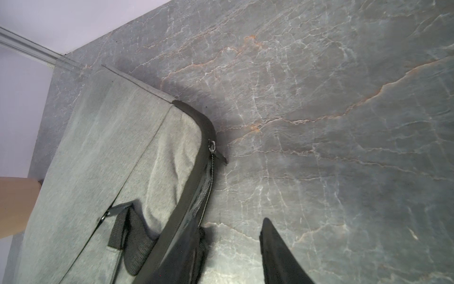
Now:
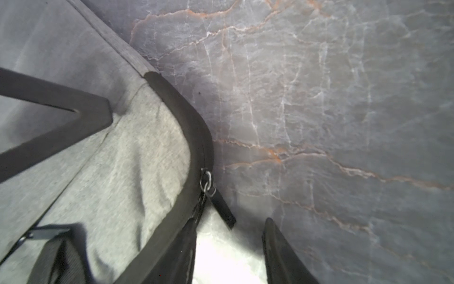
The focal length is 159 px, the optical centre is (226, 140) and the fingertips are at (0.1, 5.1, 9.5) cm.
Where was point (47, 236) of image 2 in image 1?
[118, 211]
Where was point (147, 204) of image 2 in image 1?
[179, 168]
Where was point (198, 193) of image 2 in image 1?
[208, 153]
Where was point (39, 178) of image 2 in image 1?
[111, 176]
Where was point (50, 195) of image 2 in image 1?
[119, 184]
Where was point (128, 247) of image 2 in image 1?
[169, 201]
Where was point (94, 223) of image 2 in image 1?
[147, 194]
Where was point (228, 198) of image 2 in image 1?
[233, 162]
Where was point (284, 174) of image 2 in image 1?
[262, 136]
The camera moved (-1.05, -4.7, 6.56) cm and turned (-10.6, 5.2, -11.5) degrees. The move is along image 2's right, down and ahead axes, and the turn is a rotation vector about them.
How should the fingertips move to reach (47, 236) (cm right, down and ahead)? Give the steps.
In image 1: (118, 211)
Lens distortion: small
Corrected for the turn = (118, 211) rotated by (10.6, -5.2, 11.5) degrees = (92, 158)
Disparity in y = 158 - 236 = -78 px
Pixels from centre = 158 - 140 = 18 px
Depth = (focal length * move down - pixels from centre * move ahead) / disparity = (159 * (-4.7) - 18 * 6.56) / (-78) = (-747.3 - 118.08) / (-78) = -865.38 / (-78) = 11.1 cm
Right of the camera: about -12.5 cm
Down from the camera: about 6.3 cm
Offset = (right, down, depth) - fingertips = (-12.5, 6.3, 11.1) - (0.1, 5.1, 9.5) = (-12.6, 1.2, 1.6) cm
Between the fingers? no
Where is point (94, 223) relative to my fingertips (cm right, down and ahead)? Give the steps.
In image 1: (147, 194)
Lens distortion: small
Corrected for the turn = (147, 194) rotated by (10.6, -5.2, 11.5) degrees = (125, 147)
Disparity in y = 147 - 223 = -76 px
Pixels from centre = 147 - 140 = 7 px
Depth = (focal length * move down - pixels from centre * move ahead) / disparity = (159 * (-4.7) - 7 * 6.56) / (-76) = (-747.3 - 45.92) / (-76) = -793.22 / (-76) = 10.4 cm
Right of the camera: about -8.6 cm
Down from the camera: about 5.1 cm
Offset = (right, down, depth) - fingertips = (-8.6, 5.1, 10.4) - (0.1, 5.1, 9.5) = (-8.7, 0.0, 0.9) cm
Between the fingers? no
